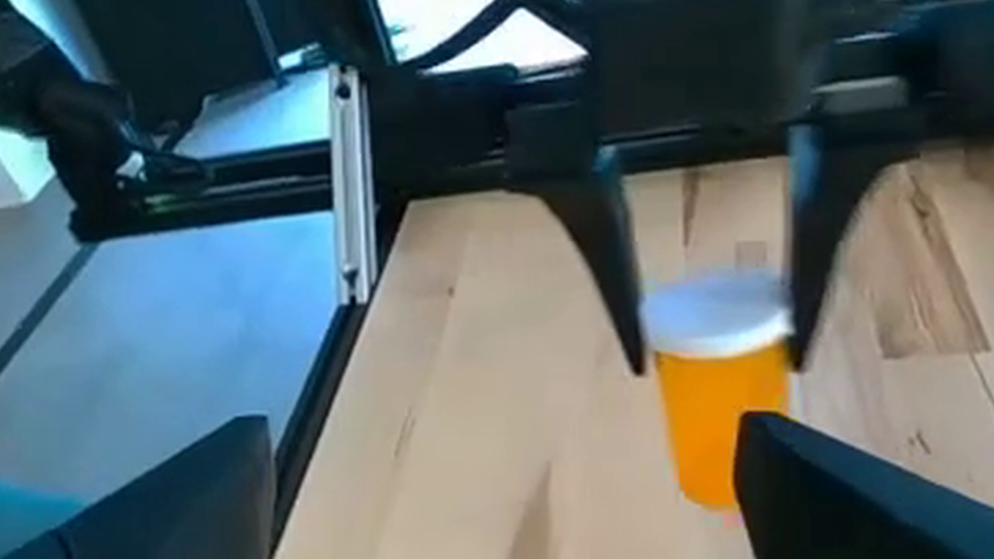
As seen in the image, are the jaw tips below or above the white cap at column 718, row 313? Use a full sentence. The jaw tips appear below the white cap at column 718, row 313 in the image.
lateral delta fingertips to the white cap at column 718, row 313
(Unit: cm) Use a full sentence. The lateral move that lines the hand up with the white cap at column 718, row 313 is 7.1 cm right.
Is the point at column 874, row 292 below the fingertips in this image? No.
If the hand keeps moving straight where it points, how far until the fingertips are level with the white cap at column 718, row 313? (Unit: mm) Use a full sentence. For the fingertips to be even with the white cap at column 718, row 313, the arm must advance 141 mm.
